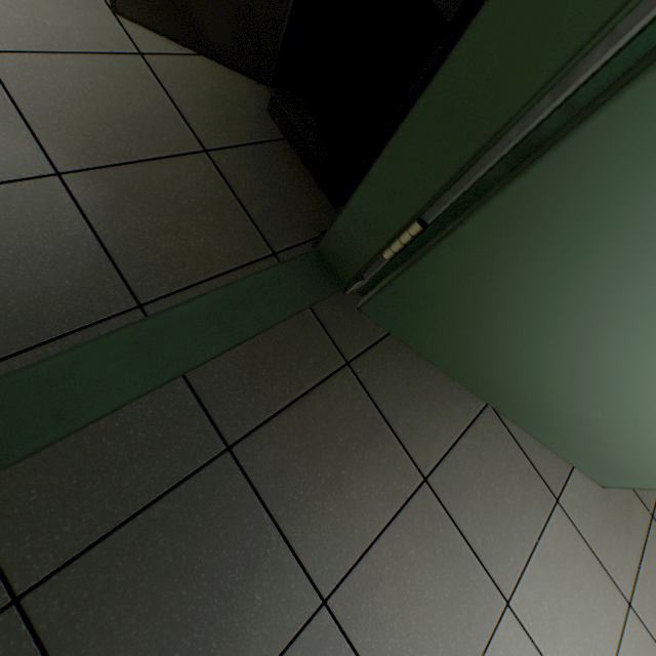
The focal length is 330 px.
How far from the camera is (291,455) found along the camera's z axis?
102cm

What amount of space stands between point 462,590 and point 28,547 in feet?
4.04

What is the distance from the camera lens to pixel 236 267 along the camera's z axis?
3.84 feet

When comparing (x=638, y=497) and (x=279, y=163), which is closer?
(x=279, y=163)

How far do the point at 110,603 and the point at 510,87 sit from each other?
1.39 m

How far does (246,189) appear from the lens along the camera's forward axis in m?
1.31

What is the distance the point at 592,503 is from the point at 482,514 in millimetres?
695

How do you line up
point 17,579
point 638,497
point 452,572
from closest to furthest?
point 17,579 → point 452,572 → point 638,497

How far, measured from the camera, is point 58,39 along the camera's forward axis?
120 cm

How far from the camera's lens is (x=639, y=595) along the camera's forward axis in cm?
142

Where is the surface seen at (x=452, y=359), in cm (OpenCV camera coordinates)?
(48, 12, 127)

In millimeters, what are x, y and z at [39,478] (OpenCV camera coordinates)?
(-671, 349, 763)

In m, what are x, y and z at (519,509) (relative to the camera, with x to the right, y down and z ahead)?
(0.76, 0.73, 1.31)

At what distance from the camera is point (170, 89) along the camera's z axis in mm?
1333

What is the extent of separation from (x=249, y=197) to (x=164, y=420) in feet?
2.90

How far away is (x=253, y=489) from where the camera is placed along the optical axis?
0.94m

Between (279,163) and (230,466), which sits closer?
(230,466)

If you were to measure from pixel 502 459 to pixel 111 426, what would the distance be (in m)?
1.42

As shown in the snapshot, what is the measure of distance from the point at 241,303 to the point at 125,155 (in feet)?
2.20

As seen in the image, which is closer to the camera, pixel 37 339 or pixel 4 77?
pixel 37 339

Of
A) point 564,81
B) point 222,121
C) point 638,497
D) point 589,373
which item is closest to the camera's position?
point 564,81

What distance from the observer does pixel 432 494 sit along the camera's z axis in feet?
3.85

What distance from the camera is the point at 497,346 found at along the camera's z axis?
1.12 m
